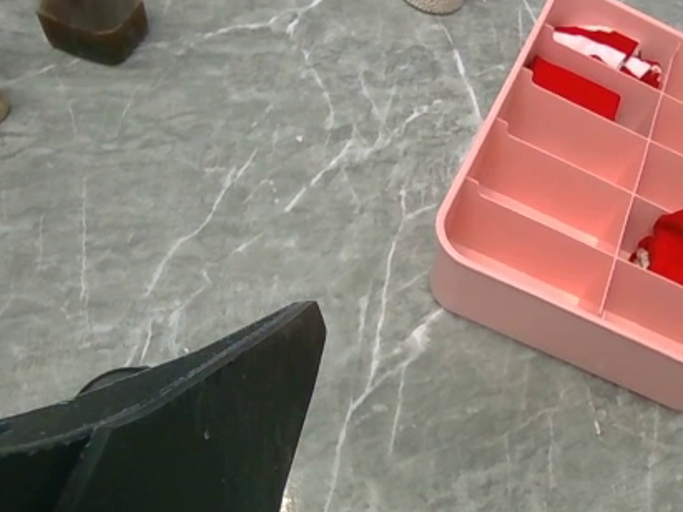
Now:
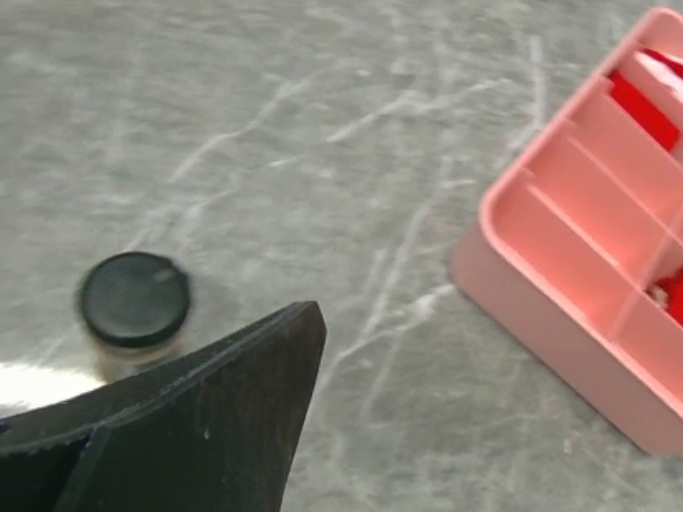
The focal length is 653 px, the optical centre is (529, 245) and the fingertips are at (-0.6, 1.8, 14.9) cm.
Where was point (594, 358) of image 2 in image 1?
[596, 337]
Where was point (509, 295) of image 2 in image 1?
[492, 301]
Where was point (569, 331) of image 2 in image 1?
[563, 319]
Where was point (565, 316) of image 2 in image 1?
[553, 306]
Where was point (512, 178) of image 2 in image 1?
[460, 192]
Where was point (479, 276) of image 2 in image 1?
[462, 293]
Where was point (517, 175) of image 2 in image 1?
[464, 187]
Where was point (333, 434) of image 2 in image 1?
[365, 483]
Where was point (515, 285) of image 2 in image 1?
[493, 290]
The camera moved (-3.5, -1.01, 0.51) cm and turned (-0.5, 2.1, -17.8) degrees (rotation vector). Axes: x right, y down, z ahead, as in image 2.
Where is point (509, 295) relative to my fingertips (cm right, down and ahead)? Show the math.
Match in image 1: (492, 301)
Lens distortion: small
Corrected for the turn = (492, 301) rotated by (0.5, -2.1, 17.8) degrees = (454, 278)
Shift in x = 454 − 509 = -55 px
Pixels from centre = 454 − 529 = -75 px
Depth = (focal length × move right − pixels from centre × move ahead) / shift = (653 × (-3.5) − (-75) × 0.51) / (-55) = (-2285.5 − (-38.25)) / (-55) = -2247.25 / (-55) = 40.9 cm
Right of the camera = (x − centre x) × depth / focal length = (509 − 529) × 40.9 / 653 = -1.3 cm
Down from the camera = (y − centre y) × depth / focal length = (295 − 245) × 40.9 / 653 = 3.1 cm
From the fingertips = (right, down, depth) − fingertips = (-1.3, 3.1, 40.9) − (-0.6, 1.8, 14.9) = (-0.7, 1.3, 26.0) cm
Would the fingertips close on that exact spot? no
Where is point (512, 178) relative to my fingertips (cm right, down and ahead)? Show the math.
Match in image 1: (460, 192)
Lens distortion: small
Corrected for the turn = (460, 192) rotated by (0.5, -2.1, 17.8) degrees = (457, 164)
Shift in x = 457 − 512 = -55 px
Pixels from centre = 457 − 529 = -72 px
Depth = (focal length × move right − pixels from centre × move ahead) / shift = (653 × (-3.5) − (-72) × 0.51) / (-55) = (-2285.5 − (-36.72)) / (-55) = -2248.78 / (-55) = 40.9 cm
Right of the camera = (x − centre x) × depth / focal length = (512 − 529) × 40.9 / 653 = -1.1 cm
Down from the camera = (y − centre y) × depth / focal length = (178 − 245) × 40.9 / 653 = -4.2 cm
From the fingertips = (right, down, depth) − fingertips = (-1.1, -4.2, 40.9) − (-0.6, 1.8, 14.9) = (-0.5, -6.0, 26.0) cm
Would the fingertips close on that exact spot? no
